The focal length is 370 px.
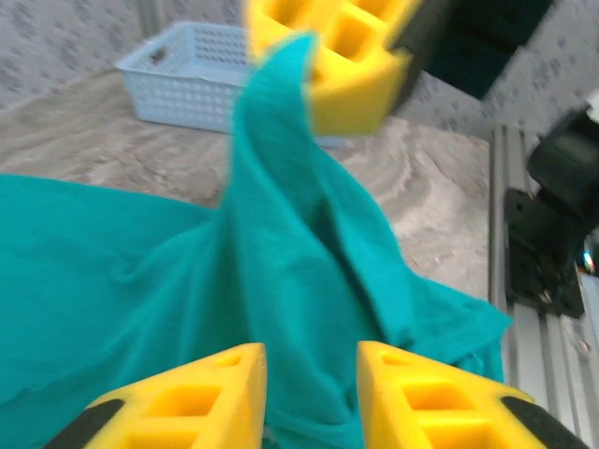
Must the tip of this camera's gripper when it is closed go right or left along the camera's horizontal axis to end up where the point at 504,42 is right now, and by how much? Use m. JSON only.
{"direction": "right", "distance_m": 0.070}

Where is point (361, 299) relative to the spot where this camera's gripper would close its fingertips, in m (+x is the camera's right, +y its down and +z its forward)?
(0.018, -0.010, 0.030)

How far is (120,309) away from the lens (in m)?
0.31

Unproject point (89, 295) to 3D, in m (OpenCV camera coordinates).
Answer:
(-0.187, 0.061, 0.317)

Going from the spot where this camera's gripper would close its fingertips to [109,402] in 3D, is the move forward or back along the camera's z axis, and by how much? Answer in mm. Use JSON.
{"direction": "back", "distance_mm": 30}

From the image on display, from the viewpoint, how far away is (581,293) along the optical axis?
0.37 m

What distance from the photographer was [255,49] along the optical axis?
0.330 feet

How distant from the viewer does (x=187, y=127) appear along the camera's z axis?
0.56 metres

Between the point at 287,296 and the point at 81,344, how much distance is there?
253 mm

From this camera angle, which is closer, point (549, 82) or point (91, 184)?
point (91, 184)

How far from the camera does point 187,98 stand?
0.52 m

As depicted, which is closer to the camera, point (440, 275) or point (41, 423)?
point (41, 423)

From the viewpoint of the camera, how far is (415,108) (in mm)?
690

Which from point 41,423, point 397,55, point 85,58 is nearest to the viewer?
point 397,55

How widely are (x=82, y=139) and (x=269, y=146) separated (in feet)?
1.71

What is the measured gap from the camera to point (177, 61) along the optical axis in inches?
25.87

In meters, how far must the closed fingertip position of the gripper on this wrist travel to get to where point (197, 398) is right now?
0.03

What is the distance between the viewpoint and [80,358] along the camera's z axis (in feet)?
0.90

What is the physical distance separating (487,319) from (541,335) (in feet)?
0.21

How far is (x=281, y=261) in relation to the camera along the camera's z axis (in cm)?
10.5

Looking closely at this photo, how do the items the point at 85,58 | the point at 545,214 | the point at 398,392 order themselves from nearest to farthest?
the point at 398,392 < the point at 545,214 < the point at 85,58

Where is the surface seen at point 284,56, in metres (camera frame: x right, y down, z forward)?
(-0.005, -0.044, 0.094)

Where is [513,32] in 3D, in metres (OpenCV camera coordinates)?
(0.073, -0.067, 0.126)

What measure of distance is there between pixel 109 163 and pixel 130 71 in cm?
13.2

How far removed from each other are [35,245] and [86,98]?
1.141ft

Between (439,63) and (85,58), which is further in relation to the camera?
(85,58)

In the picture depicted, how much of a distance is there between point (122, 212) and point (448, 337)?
35.0cm
